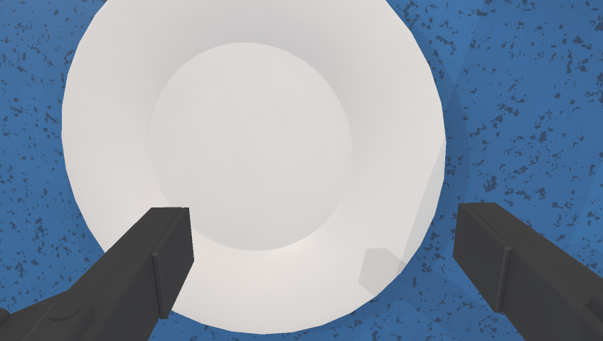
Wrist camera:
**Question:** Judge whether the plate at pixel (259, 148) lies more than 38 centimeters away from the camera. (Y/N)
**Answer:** N

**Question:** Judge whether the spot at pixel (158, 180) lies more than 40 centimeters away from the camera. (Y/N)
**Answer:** N

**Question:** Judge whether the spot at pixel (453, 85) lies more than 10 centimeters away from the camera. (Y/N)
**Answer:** Y

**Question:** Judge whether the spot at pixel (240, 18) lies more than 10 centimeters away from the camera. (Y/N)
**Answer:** Y

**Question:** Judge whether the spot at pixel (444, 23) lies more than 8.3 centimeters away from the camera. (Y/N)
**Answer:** Y

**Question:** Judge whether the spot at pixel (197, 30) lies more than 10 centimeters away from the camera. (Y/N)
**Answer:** Y

